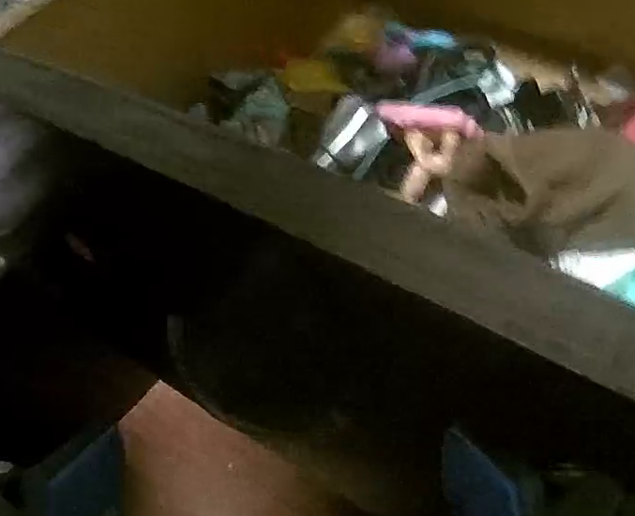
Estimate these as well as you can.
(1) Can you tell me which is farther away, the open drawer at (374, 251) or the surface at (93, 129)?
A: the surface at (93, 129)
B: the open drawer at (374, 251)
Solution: A
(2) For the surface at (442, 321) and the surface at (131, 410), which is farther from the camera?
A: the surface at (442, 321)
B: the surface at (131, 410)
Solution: B
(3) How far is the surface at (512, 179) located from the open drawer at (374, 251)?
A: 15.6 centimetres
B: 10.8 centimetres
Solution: A
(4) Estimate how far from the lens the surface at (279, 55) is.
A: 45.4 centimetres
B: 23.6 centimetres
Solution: A
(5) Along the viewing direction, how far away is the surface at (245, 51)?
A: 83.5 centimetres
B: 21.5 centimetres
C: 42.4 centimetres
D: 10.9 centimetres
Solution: C
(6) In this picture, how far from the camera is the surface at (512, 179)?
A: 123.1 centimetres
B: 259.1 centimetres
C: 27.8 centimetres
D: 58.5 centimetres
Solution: C
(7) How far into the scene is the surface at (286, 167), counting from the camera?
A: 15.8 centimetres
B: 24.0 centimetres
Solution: A
